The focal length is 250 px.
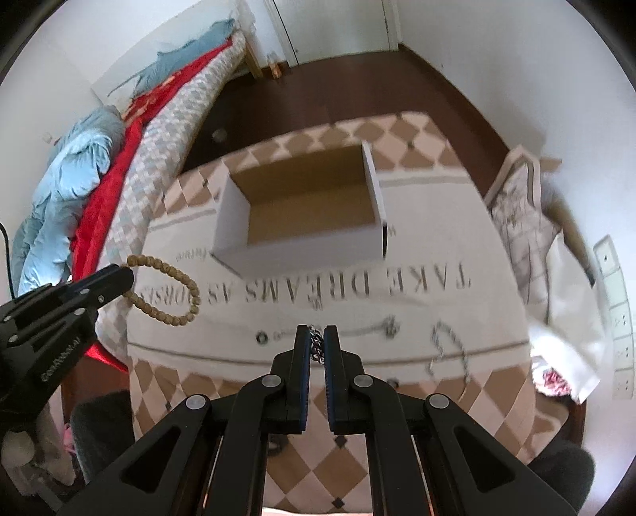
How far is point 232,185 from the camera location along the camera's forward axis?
0.978 feet

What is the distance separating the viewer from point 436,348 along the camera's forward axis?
22.0 centimetres

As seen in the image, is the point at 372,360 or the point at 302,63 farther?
the point at 302,63

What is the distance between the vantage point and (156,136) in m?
0.559

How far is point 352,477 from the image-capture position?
186 mm

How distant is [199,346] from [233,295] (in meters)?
0.084

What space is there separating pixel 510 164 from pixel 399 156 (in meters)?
0.371

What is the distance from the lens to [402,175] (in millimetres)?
307

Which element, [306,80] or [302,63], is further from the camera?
[302,63]

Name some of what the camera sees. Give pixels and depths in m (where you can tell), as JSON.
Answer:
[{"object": "silver chain", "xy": [317, 339]}, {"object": "open cardboard box", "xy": [238, 210], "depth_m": 0.307}, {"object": "tablecloth", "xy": [457, 238], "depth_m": 0.256}]

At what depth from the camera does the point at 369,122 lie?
364 mm

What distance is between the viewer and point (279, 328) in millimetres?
269

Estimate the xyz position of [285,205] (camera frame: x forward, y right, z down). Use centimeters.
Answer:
(33.0, -4.3, -8.9)

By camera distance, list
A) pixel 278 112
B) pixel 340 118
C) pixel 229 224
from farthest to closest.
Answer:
pixel 278 112, pixel 340 118, pixel 229 224

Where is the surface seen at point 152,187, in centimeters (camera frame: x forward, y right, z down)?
(49.0, -41.0, -20.6)

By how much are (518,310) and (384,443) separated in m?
0.268

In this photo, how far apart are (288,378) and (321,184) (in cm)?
28.8

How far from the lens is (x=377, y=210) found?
0.223 meters
